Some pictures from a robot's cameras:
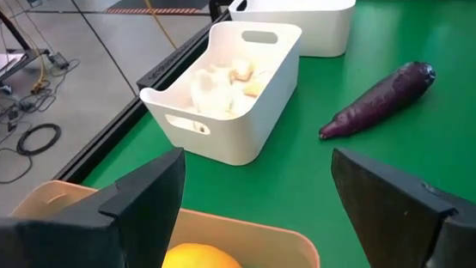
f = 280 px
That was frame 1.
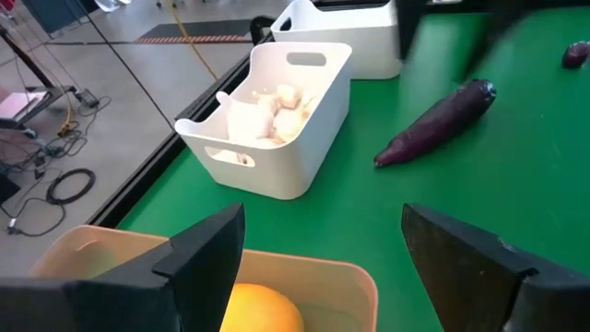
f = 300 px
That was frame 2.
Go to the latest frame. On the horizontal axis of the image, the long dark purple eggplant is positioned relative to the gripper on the right.
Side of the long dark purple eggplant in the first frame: right.
